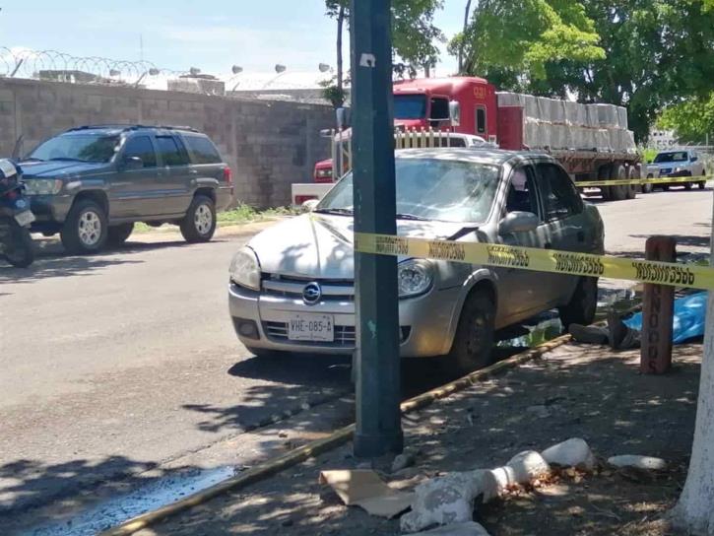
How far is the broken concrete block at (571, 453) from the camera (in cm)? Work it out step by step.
Edge pixels: (540, 453), (594, 455)
Physical size: about 27.1 cm
Size in pixels = sqrt((594 - 540)^2 + (455 - 453)^2) = 54 px
Focal length: about 1090 px
Distance = focal length * physical size / size in pixels = 1090 * 27.1 / 54 = 547.0 cm
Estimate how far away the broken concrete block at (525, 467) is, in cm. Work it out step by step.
Edge pixels: (506, 467), (550, 467)
Physical size: about 21.5 cm
Size in pixels = 550 - 506 = 44 px
Distance = focal length * physical size / size in pixels = 1090 * 21.5 / 44 = 532.6 cm
